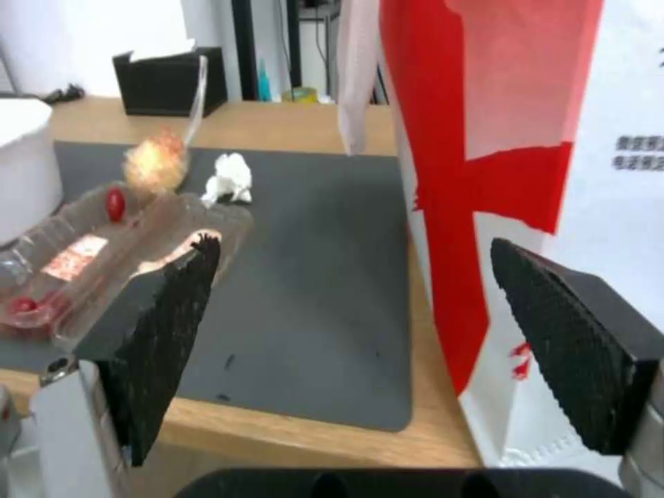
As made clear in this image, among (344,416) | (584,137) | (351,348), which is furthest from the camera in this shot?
(351,348)

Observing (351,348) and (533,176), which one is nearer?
(533,176)

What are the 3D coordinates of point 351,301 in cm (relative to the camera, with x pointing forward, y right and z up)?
(33.2, 1.8, -4.0)

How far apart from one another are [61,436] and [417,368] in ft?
0.821

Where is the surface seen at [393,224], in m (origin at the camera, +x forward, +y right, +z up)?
(0.427, 0.077, 0.022)

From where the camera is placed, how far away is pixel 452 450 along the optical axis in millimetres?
229

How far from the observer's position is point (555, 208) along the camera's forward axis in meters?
0.151

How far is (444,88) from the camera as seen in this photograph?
17.6 cm

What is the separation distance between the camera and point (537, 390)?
183 millimetres

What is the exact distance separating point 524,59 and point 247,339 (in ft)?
0.839

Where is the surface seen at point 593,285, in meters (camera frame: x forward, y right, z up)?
(0.090, 0.071, -0.008)

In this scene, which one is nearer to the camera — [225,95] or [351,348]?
[351,348]

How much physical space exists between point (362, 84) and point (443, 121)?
62 mm

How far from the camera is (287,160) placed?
57.1 cm

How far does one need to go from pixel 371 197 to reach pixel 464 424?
11.10 inches

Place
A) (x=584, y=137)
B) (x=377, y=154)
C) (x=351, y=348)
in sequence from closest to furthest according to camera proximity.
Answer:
(x=584, y=137)
(x=351, y=348)
(x=377, y=154)

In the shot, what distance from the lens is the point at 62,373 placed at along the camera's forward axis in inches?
2.76

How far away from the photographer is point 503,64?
5.82 inches

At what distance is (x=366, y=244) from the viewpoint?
1.303ft

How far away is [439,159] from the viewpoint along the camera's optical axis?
194mm

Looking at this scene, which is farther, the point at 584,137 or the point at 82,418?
the point at 584,137

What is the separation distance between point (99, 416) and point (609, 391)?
11.1 centimetres

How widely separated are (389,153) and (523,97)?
0.450 meters
